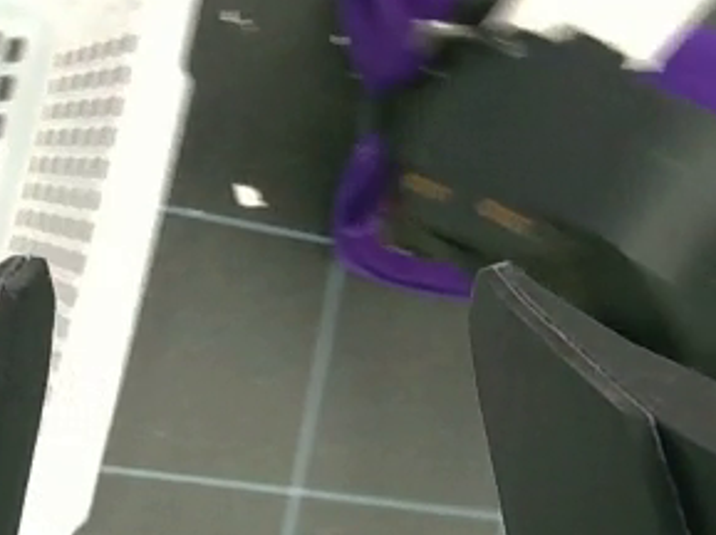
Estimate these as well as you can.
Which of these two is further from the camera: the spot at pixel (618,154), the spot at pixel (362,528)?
The spot at pixel (362,528).
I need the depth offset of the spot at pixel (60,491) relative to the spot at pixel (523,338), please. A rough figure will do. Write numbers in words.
Sixteen centimetres.
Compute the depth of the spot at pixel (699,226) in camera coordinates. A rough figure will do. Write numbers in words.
Twenty centimetres.
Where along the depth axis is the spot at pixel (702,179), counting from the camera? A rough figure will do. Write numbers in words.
Nineteen centimetres.
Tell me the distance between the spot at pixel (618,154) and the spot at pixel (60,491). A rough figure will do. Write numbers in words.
Nineteen centimetres.
